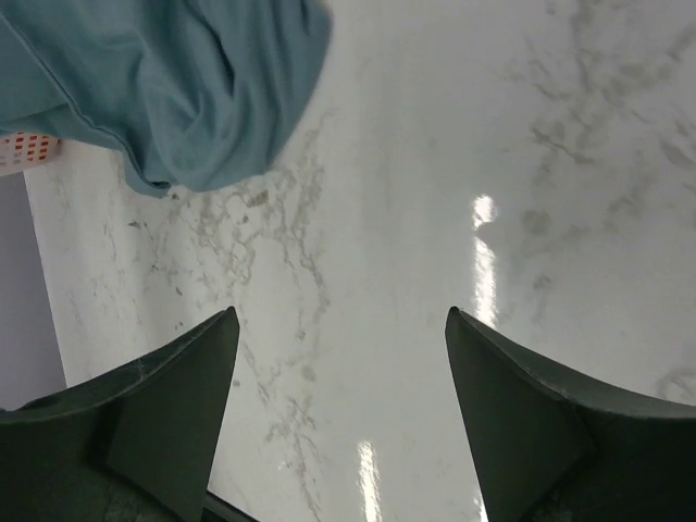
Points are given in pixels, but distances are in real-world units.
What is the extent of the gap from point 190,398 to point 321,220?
19.0cm

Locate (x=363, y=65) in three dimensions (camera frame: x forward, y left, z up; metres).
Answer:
(0.243, -0.010, 0.113)

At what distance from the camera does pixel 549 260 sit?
0.666 ft

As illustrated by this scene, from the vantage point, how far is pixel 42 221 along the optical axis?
22.54 inches

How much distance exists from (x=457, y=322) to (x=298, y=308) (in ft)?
0.619

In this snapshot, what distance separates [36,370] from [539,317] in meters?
0.747

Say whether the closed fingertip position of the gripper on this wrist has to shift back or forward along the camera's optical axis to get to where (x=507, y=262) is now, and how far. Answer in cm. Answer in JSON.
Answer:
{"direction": "forward", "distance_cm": 6.6}

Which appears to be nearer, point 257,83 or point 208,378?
point 208,378

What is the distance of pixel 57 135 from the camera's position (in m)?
0.374

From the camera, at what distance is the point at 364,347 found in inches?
11.07

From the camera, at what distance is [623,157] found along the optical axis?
178mm

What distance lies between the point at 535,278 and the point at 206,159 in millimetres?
219

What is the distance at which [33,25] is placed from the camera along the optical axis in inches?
11.78

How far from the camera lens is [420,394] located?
0.860 ft

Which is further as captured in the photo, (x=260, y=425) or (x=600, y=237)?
(x=260, y=425)

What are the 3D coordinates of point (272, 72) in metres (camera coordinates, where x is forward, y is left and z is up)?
(0.261, 0.045, 0.117)

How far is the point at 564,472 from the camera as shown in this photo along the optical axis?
0.070 m

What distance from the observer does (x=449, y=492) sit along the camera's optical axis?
0.861 feet

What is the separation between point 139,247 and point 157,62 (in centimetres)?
21.0

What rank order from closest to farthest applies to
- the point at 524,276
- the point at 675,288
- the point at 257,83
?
the point at 675,288
the point at 524,276
the point at 257,83

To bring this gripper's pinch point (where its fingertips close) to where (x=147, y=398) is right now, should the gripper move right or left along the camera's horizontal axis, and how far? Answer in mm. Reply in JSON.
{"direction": "left", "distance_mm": 37}

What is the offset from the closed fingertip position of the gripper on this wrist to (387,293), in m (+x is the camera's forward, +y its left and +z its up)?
(0.113, -0.028, 0.002)

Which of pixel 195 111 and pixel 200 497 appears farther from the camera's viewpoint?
pixel 195 111

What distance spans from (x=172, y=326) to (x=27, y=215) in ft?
1.274

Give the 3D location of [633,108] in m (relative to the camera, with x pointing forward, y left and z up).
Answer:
(0.173, -0.118, 0.063)

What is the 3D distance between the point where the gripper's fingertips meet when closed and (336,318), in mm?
143

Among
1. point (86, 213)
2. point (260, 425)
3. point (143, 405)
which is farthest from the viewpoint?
point (86, 213)
